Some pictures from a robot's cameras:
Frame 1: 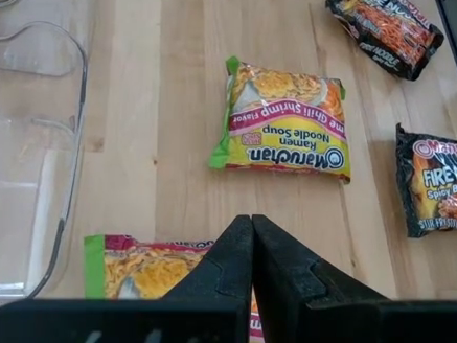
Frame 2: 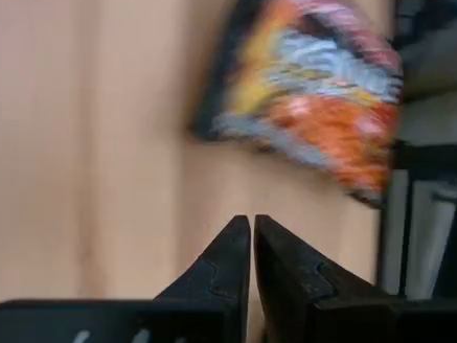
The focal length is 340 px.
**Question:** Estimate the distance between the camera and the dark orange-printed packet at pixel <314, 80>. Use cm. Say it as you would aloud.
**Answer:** eighteen centimetres

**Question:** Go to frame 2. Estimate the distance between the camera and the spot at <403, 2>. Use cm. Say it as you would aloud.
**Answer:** twenty-seven centimetres

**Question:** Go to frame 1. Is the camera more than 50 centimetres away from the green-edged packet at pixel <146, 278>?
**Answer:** no

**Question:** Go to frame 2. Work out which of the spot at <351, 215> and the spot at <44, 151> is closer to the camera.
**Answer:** the spot at <44, 151>

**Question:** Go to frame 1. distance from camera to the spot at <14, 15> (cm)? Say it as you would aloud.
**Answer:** thirty-one centimetres

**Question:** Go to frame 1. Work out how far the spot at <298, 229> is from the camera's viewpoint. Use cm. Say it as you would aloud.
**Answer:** thirty-two centimetres

